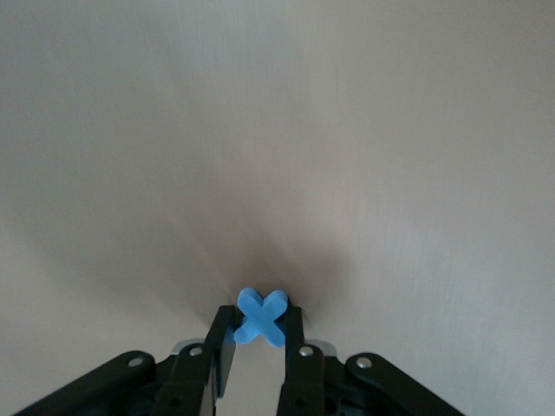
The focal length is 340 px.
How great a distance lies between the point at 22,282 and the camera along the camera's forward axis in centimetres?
16.2

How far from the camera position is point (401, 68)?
5.50 inches

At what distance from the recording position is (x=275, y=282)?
0.508 feet

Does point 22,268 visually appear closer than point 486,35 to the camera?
No

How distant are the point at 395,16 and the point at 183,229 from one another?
128 mm

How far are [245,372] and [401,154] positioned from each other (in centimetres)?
12.5

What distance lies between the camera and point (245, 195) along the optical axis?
5.92 inches

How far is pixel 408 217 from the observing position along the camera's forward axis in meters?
0.15

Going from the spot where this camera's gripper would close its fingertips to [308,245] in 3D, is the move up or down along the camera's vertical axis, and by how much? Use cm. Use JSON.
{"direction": "up", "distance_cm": 4.7}

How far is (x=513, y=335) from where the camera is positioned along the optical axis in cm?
15.3

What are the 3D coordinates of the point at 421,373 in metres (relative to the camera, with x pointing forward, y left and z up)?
(0.157, -0.067, -0.077)

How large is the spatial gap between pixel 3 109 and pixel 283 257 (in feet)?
0.47

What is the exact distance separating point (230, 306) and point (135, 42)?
125mm

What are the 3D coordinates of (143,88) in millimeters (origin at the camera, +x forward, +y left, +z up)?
(146, 60, 54)

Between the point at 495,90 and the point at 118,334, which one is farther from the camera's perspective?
the point at 118,334

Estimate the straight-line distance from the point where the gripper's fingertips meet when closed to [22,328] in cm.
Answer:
11.8

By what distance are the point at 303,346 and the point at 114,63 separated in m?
0.14

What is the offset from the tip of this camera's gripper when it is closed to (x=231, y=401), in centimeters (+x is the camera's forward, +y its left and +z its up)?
(0.0, 1.3, -3.1)

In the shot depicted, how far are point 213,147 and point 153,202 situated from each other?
3.7 cm

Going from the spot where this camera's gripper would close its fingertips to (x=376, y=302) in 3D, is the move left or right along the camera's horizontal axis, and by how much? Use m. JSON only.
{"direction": "right", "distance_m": 0.055}

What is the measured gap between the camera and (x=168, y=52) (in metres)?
0.14

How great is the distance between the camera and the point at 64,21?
0.474ft

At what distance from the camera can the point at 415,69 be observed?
0.14 meters

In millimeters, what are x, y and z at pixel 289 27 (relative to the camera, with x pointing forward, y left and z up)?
(140, -4, 77)
